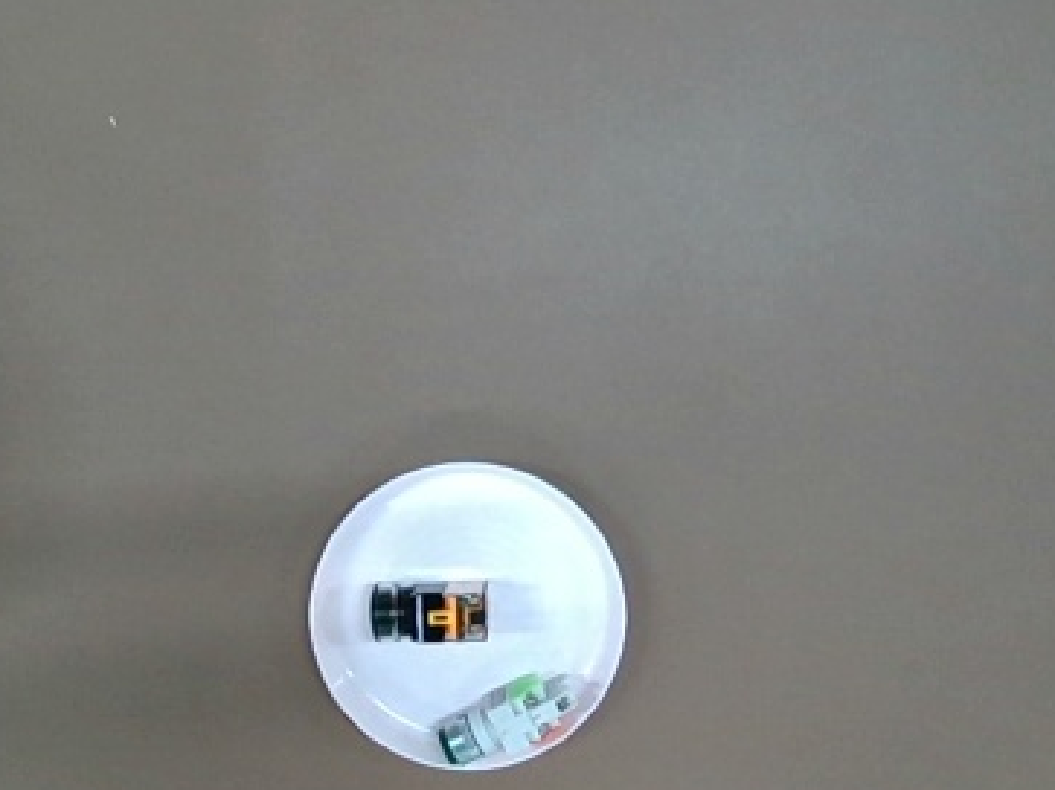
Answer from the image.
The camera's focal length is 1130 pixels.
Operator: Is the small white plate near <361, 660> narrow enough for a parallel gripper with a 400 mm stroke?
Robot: yes
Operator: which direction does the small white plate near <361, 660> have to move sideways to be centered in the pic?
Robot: right
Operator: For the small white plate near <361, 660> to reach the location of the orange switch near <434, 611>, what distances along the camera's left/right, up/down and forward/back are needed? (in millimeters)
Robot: 45 to the right, then 32 up, then 22 back
